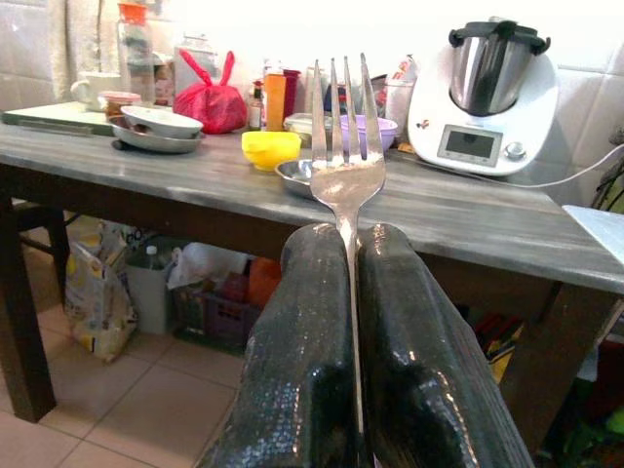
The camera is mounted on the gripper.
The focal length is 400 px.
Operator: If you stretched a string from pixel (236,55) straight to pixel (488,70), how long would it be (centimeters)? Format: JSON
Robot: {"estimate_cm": 72.3}
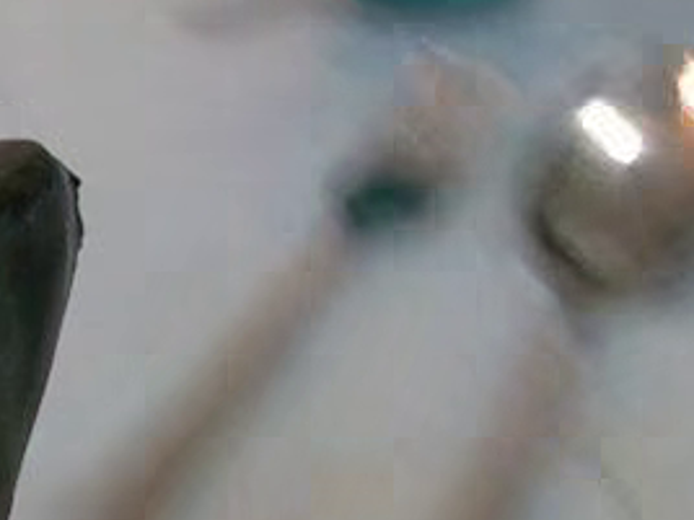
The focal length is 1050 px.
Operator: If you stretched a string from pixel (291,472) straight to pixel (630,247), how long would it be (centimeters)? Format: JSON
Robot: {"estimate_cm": 7.7}
